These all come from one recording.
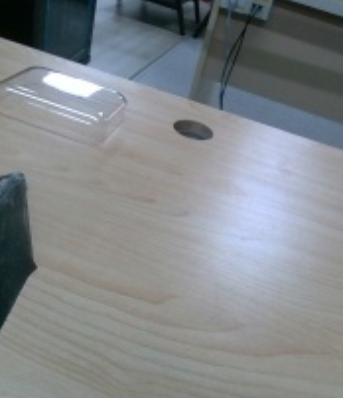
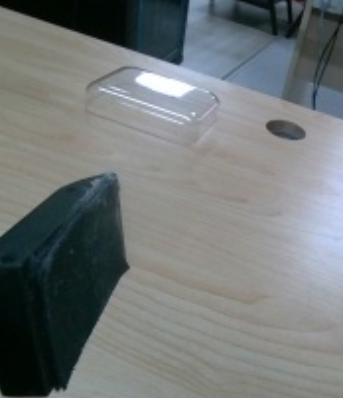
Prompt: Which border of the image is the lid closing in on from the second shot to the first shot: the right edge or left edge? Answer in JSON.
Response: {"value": "left edge"}

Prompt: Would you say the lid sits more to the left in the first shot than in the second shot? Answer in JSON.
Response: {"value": "yes"}

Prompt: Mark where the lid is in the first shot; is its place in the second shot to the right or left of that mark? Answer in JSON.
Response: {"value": "right"}

